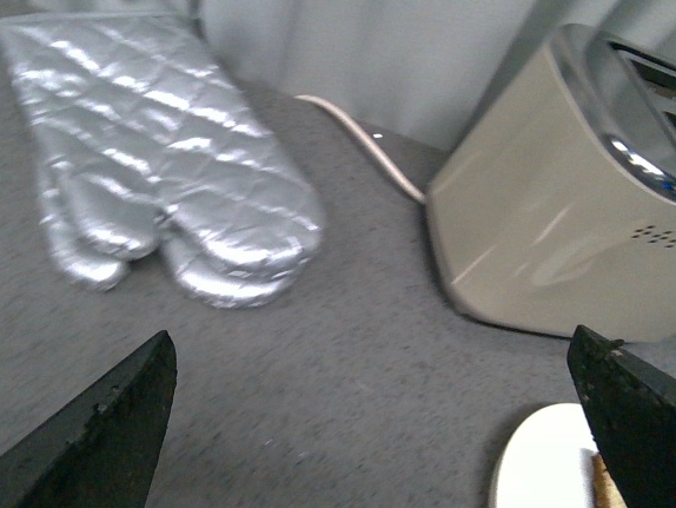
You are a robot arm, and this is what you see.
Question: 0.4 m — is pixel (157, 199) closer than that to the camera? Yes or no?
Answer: Yes

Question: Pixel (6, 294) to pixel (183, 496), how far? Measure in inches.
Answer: 5.9

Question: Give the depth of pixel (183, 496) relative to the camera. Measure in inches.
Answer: 9.2

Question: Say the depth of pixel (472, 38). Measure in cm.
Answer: 40.3

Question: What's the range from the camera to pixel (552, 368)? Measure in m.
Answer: 0.384

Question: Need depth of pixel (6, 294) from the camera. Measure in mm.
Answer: 257

